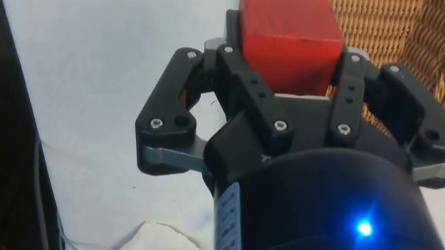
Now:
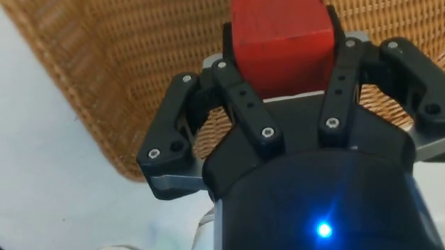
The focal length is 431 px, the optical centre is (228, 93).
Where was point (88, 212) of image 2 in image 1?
[160, 186]
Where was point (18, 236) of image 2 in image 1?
[80, 192]
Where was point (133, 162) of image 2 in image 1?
hidden
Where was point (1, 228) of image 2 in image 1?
[71, 182]
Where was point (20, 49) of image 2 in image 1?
[214, 35]
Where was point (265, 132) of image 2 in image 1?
moved
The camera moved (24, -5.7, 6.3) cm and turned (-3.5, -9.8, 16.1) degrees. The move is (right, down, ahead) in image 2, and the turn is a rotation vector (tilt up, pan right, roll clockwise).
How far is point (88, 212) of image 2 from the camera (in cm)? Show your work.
Same point in image 1: (160, 186)
Lens distortion: small
With the camera's turn undone = (160, 186) rotated by (3.5, 9.8, -16.1) degrees = (258, 163)
Disparity in x = 258 - 88 = 170 px
Pixels from centre = 258 - 228 = 30 px
Depth = (focal length · move right - pixels from centre · move ahead) / disparity = (431 · 24 - 30 · 6.3) / 170 = (10344 - 189) / 170 = 10155 / 170 = 59.7 cm
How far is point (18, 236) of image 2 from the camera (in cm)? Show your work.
Same point in image 1: (80, 192)
Lens distortion: small
With the camera's turn undone = (80, 192) rotated by (3.5, 9.8, -16.1) degrees = (187, 187)
Disparity in x = 187 - 18 = 169 px
Pixels from centre = 187 - 228 = -41 px
Depth = (focal length · move right - pixels from centre · move ahead) / disparity = (431 · 24 - (-41) · 6.3) / 169 = (10344 - (-258.3)) / 169 = 10602.3 / 169 = 62.7 cm
